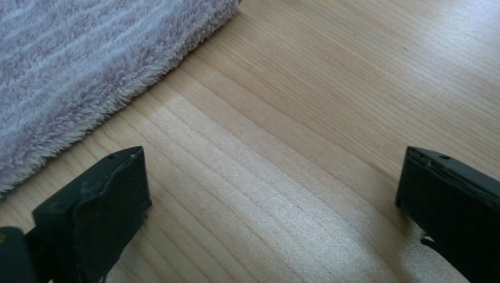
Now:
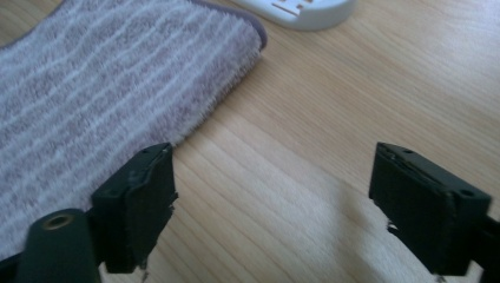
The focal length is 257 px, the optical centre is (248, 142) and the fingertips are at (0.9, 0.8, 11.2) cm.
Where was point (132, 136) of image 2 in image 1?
[82, 78]
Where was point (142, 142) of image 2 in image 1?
[93, 85]
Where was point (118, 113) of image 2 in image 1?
[68, 56]
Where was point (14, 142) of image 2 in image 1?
out of view
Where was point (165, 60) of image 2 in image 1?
[130, 4]
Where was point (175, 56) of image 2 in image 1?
[141, 0]
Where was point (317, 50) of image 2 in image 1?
[301, 8]
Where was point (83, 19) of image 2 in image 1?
out of view
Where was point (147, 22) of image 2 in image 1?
out of view
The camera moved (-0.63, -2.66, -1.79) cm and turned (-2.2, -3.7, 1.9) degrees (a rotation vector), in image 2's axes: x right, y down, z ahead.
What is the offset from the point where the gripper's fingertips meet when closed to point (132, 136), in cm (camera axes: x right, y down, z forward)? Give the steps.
In image 1: (82, 78)
Lens distortion: small
With the camera's turn undone = (82, 78) rotated by (2.2, 3.7, -1.9) degrees = (101, 75)
Disparity in y = 75 - 136 = -61 px
Pixels from centre = 75 - 142 = -67 px
Depth = (focal length · move down - pixels from centre · move ahead) / disparity = (257 · (-2.66) - (-67) · (-1.79)) / (-61) = (-683.62 - 119.93) / (-61) = -803.55 / (-61) = 13.2 cm
Right of the camera = (x - centre x) · depth / focal length = (132 - 248) · 13.2 / 257 = -6.0 cm
Down from the camera = (y - centre y) · depth / focal length = (136 - 142) · 13.2 / 257 = -0.3 cm
Offset = (right, down, depth) - fingertips = (-6.0, -0.3, 13.2) - (0.9, 0.8, 11.2) = (-6.9, -1.1, 2.0) cm
Between the fingers? no
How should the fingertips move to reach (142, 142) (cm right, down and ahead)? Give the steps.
In image 1: (93, 85)
Lens distortion: small
With the camera's turn undone = (93, 85) rotated by (2.2, 3.7, -1.9) degrees = (112, 82)
Disparity in y = 82 - 142 = -60 px
Pixels from centre = 82 - 142 = -60 px
Depth = (focal length · move down - pixels from centre · move ahead) / disparity = (257 · (-2.66) - (-60) · (-1.79)) / (-60) = (-683.62 - 107.4) / (-60) = -791.02 / (-60) = 13.2 cm
Right of the camera = (x - centre x) · depth / focal length = (142 - 248) · 13.2 / 257 = -5.4 cm
Down from the camera = (y - centre y) · depth / focal length = (142 - 142) · 13.2 / 257 = 0.0 cm
Offset = (right, down, depth) - fingertips = (-5.4, 0.0, 13.2) - (0.9, 0.8, 11.2) = (-6.3, -0.8, 2.0) cm
Between the fingers? no
